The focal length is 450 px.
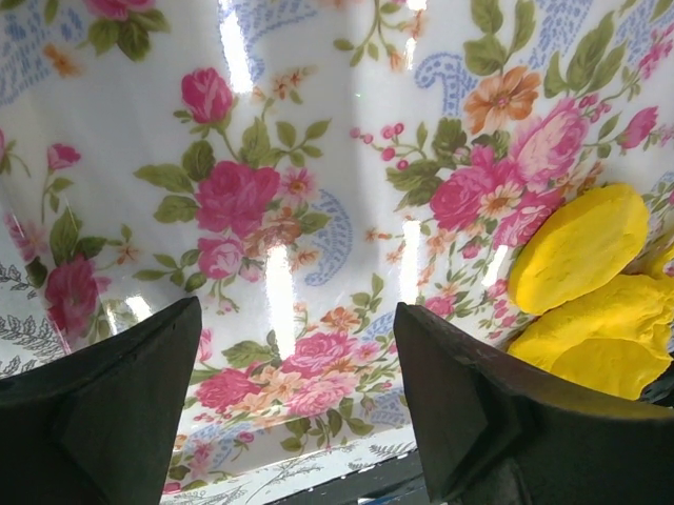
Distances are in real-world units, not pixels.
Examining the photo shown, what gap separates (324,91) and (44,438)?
0.099m

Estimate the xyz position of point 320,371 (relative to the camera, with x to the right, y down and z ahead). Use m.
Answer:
(-0.008, 0.053, 0.200)

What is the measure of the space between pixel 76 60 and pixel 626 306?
24.6 cm

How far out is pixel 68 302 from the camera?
0.123 meters

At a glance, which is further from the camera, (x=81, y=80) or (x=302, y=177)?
(x=302, y=177)

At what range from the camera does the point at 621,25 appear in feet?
0.466

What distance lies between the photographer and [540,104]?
0.149 m

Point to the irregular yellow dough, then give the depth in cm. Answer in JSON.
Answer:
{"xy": [611, 327], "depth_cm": 23.6}

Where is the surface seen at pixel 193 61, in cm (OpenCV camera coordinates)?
(-3.4, -4.5, 10.4)

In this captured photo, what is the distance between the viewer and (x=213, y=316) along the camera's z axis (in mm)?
155

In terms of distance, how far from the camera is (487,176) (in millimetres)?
160

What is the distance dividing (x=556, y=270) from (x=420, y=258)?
6.4cm

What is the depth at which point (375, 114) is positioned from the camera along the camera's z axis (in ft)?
0.426

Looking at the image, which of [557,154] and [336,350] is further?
[336,350]

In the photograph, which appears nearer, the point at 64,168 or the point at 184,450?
the point at 64,168

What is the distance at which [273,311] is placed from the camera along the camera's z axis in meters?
0.164

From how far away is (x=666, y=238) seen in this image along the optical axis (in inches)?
9.19

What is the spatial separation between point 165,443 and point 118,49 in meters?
0.097
